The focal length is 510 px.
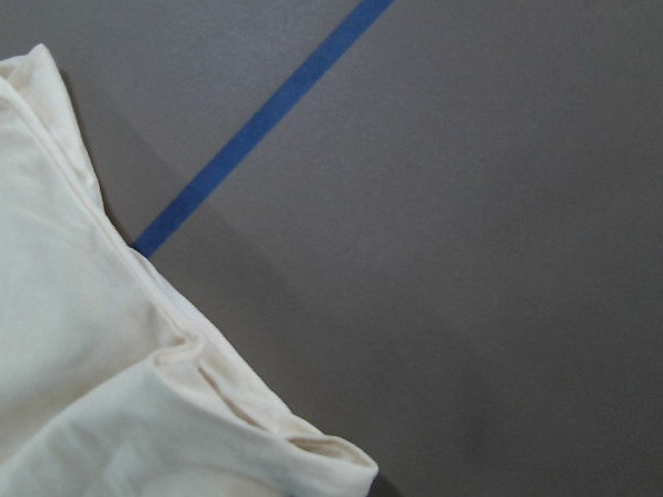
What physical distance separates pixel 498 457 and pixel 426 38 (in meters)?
0.151

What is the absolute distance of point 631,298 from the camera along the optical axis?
16.6 centimetres

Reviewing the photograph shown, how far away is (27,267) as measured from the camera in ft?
0.632

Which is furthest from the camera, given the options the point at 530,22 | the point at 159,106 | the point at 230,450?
the point at 159,106

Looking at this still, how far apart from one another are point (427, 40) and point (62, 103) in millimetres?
150

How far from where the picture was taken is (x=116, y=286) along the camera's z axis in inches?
7.21

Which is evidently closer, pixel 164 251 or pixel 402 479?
pixel 402 479

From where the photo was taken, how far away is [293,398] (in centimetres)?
18.2

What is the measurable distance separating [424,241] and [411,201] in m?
0.015

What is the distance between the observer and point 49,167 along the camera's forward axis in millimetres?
190

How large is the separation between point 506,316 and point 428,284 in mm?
28

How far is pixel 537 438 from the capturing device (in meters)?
0.165

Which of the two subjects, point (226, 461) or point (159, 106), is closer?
point (226, 461)

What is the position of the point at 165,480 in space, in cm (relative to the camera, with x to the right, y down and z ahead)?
(-5.5, 7.7, 16.9)

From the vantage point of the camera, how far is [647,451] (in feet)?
0.518

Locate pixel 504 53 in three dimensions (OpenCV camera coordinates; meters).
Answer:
(0.063, -0.071, 0.188)

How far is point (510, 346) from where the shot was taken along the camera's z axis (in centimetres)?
17.1

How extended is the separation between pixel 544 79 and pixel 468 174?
0.043 metres

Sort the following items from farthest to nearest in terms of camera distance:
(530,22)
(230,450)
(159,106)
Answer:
1. (159,106)
2. (530,22)
3. (230,450)

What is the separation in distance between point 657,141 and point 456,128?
66 mm

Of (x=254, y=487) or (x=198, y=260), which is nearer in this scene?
(x=254, y=487)

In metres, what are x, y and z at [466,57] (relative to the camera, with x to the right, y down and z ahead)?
(0.050, -0.071, 0.190)

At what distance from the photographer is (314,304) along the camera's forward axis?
18.7 cm
